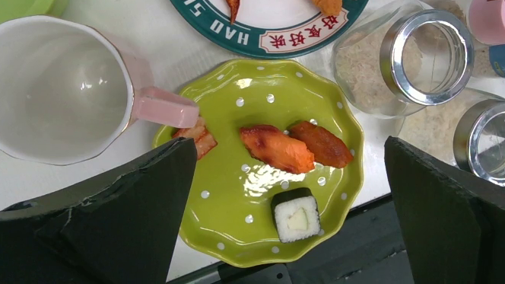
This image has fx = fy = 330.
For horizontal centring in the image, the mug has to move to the right.
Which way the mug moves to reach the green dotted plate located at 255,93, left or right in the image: right.
